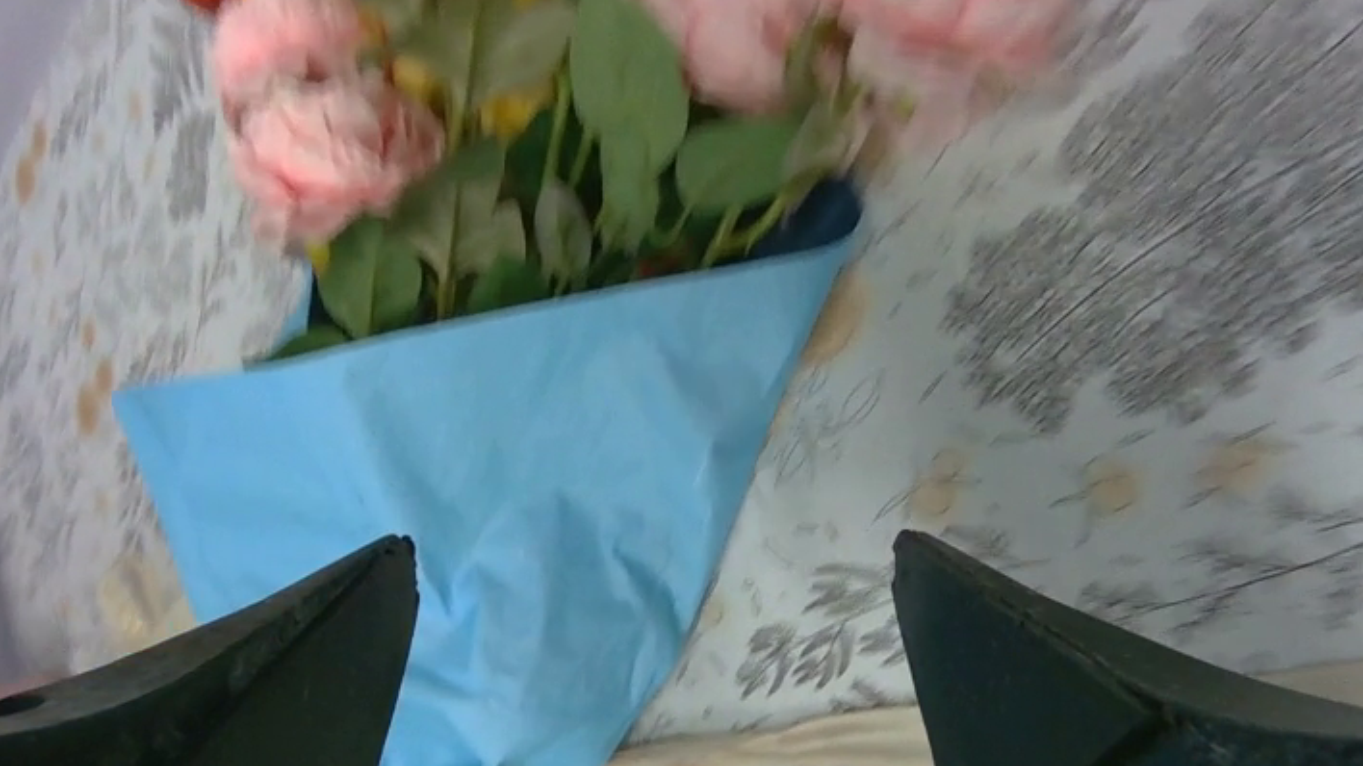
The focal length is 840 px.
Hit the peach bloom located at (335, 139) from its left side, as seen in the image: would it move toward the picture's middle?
Yes.
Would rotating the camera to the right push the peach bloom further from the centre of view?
Yes.
